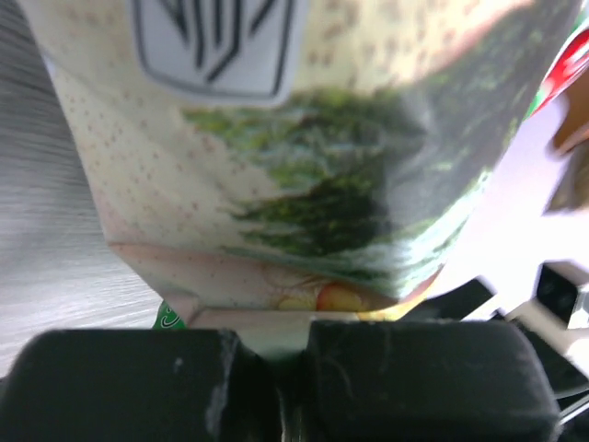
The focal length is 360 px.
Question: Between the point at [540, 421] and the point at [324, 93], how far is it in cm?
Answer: roughly 4.5 centimetres

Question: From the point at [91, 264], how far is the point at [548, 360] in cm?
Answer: I'd say 29.4 centimetres.

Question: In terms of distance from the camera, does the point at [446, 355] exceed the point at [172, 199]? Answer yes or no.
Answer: No

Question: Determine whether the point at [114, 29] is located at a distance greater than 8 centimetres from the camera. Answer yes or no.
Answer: No

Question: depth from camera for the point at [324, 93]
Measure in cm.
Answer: Roughly 5.3 centimetres from the viewpoint.

